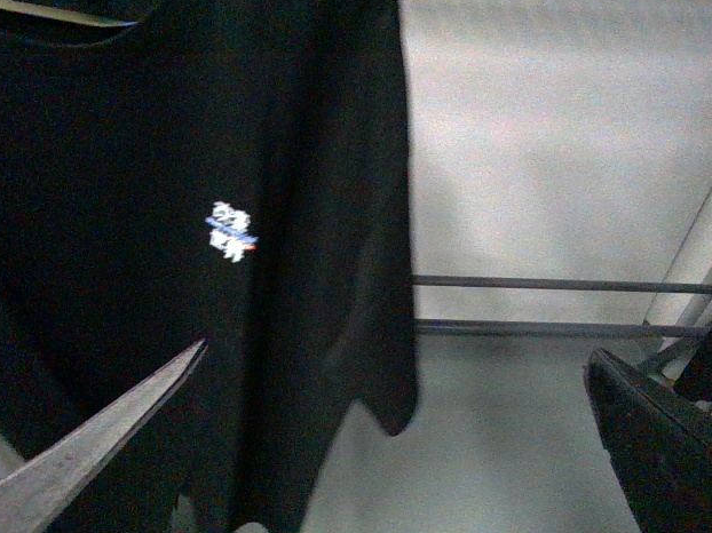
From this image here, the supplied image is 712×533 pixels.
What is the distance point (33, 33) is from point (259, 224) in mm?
146

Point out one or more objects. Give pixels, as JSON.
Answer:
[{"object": "black T-shirt", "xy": [160, 165]}]

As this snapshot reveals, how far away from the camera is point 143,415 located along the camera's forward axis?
73 mm

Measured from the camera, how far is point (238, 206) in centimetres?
26.7

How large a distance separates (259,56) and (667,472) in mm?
221

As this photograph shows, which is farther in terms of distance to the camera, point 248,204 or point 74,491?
point 248,204

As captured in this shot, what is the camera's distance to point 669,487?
7.7 centimetres

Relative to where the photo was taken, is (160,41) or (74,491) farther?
(160,41)

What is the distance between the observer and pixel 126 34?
21.8cm

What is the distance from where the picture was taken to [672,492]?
0.08 metres

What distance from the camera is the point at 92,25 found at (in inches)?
8.74

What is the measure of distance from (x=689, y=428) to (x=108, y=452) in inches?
3.60

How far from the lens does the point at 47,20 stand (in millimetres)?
230

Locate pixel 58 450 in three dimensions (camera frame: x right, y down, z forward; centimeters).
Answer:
(-4.4, 2.7, 6.6)

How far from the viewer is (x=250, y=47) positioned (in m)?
0.22

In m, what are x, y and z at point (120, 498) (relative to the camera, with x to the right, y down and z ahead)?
(-0.035, 0.035, 0.067)

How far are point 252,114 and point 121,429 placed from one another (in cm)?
19.4
